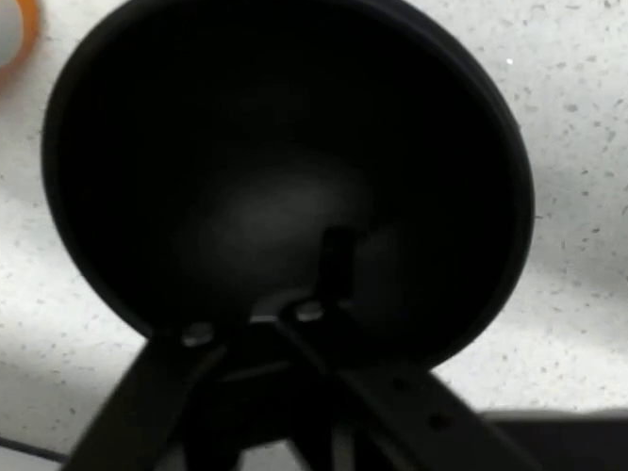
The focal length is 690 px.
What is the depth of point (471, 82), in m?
0.148
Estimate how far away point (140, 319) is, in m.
0.192
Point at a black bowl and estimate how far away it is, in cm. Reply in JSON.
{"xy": [235, 154], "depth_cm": 19.2}
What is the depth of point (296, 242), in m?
0.204
